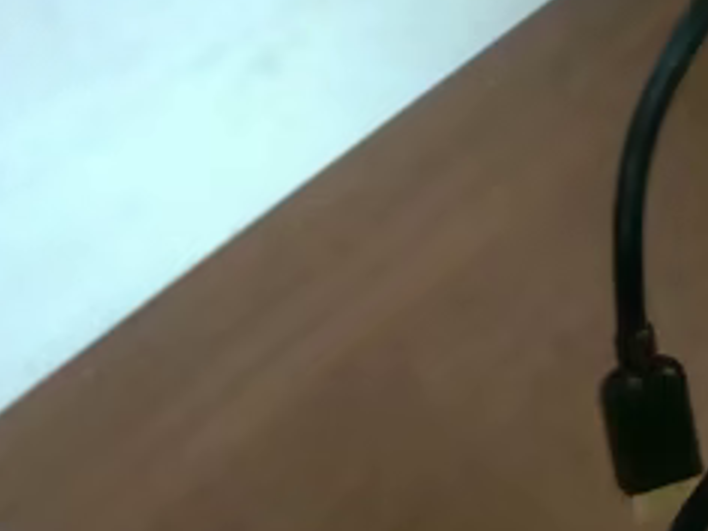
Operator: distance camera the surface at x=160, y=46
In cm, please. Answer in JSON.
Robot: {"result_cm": 59.6}
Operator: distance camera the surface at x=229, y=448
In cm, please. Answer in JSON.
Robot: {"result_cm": 56.8}
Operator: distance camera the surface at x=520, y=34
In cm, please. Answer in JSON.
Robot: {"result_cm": 74.5}
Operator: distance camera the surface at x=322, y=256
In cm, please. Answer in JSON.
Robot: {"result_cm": 64.8}
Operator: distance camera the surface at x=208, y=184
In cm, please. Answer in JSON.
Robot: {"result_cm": 65.9}
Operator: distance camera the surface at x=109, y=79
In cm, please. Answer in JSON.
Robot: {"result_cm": 58.8}
